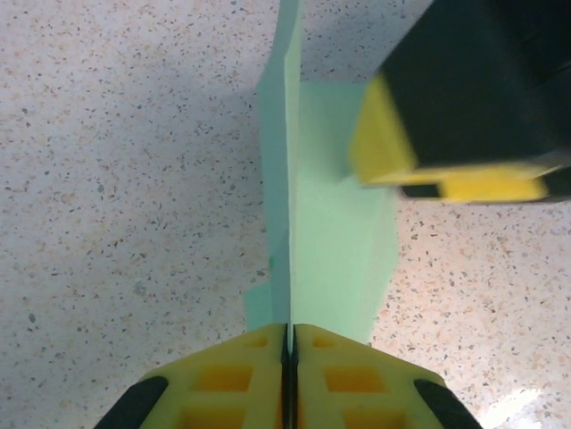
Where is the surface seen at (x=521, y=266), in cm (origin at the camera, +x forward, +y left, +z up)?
(21.0, -14.4, -3.2)

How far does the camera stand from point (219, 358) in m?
0.07

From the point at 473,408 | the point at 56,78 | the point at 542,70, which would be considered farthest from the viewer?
the point at 56,78

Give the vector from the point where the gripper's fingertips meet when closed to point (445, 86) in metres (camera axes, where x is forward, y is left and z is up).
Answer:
(0.005, -0.044, 0.071)

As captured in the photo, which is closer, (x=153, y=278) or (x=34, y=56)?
(x=153, y=278)

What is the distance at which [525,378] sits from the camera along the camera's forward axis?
0.19 metres

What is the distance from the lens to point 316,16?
262 millimetres

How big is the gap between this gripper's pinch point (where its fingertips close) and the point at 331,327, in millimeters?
106

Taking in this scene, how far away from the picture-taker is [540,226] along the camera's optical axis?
0.22 meters

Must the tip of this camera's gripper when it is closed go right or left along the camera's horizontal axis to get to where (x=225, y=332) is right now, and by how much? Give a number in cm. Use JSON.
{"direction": "left", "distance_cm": 3.6}

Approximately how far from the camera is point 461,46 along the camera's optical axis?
96mm

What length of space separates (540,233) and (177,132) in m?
0.24

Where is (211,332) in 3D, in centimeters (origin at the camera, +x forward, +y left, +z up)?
(19.9, 4.3, -6.8)

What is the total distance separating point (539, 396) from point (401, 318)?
8.4 cm

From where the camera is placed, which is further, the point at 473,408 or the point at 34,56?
the point at 34,56

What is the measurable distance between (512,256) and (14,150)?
33.0 centimetres

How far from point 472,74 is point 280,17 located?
209 mm

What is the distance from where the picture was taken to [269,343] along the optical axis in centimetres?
7.7

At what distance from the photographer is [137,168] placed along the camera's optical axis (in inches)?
8.97

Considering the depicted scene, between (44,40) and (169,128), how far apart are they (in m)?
0.12

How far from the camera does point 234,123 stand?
0.777 feet

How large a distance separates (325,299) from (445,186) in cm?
8.7

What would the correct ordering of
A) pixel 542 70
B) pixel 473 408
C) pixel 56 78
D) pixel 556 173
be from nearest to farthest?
pixel 542 70
pixel 556 173
pixel 473 408
pixel 56 78

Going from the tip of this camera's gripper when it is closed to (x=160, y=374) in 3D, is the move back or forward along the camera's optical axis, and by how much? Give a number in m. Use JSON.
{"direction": "back", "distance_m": 0.029}

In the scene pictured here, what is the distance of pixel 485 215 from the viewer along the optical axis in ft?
0.72

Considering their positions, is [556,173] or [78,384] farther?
[78,384]

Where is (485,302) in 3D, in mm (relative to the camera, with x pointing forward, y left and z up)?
(204, -119, -52)
